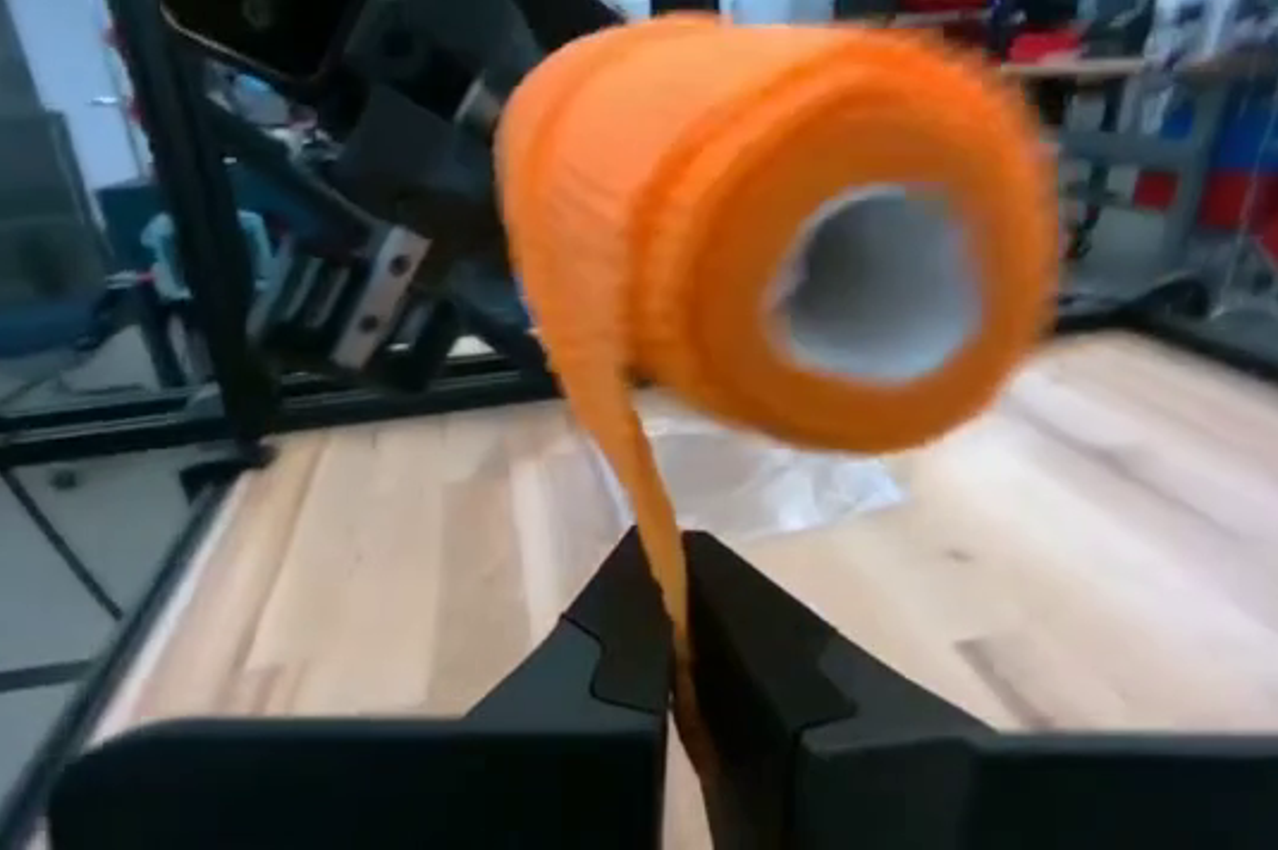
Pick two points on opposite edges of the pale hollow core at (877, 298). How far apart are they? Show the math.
True size ≈ 1.7 cm
Edge pixels: (877, 189), (877, 376)
Apparent size = 376 − 189 = 187 px
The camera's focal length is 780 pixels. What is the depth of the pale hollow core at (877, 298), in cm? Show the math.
Depth = focal length × true size / apparent size = 780 × 1.7 / 187 = 7.1 cm
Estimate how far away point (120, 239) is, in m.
2.06
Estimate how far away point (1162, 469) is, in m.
0.44
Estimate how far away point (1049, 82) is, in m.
3.44
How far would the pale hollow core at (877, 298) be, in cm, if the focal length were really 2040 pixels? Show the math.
Depth = focal length × true size / apparent size = 2040 × 1.7 / 187 = 18.5 cm
